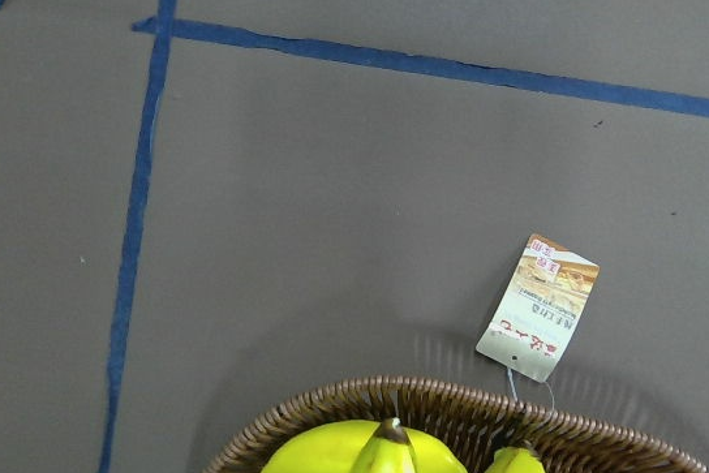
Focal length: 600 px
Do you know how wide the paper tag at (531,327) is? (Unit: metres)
Best guess: 0.041 meters.
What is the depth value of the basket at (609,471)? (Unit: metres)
0.320 meters from the camera.
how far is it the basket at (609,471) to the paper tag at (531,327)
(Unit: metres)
It comes to 0.086 meters.
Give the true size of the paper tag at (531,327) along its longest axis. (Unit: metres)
It's 0.071 meters long.
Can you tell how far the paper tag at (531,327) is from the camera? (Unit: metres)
It's about 0.323 meters away.
